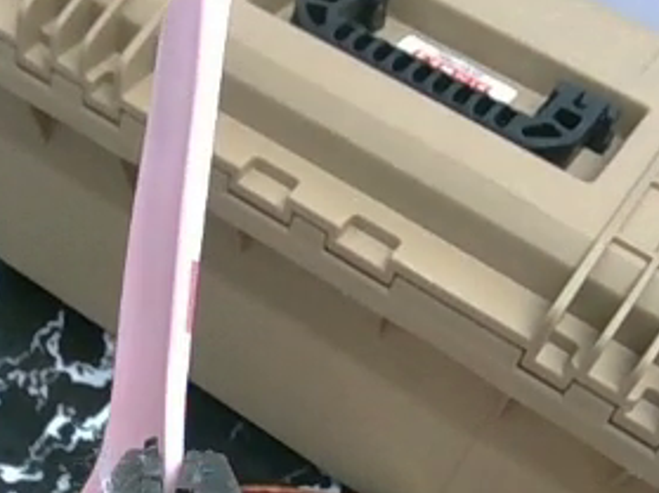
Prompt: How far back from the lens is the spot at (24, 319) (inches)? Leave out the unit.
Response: 22.6

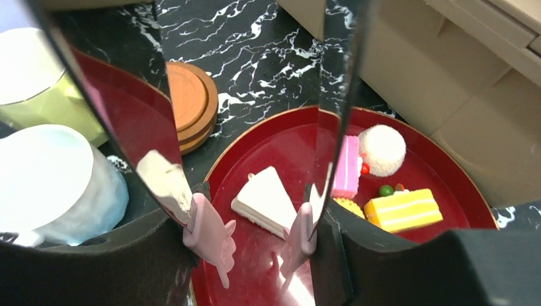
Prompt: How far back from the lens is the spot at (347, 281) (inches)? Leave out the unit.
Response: 2.8

